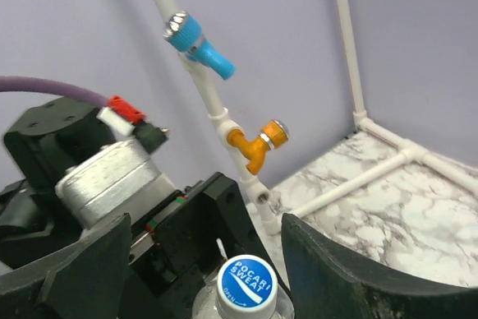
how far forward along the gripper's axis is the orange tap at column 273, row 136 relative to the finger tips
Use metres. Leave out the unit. 0.261
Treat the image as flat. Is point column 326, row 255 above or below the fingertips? below
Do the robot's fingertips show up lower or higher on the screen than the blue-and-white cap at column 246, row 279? higher
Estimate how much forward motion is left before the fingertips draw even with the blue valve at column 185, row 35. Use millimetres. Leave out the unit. 258
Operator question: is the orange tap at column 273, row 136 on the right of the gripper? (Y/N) Y
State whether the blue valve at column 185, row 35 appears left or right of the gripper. left
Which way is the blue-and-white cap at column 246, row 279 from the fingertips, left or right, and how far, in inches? 0.8 right
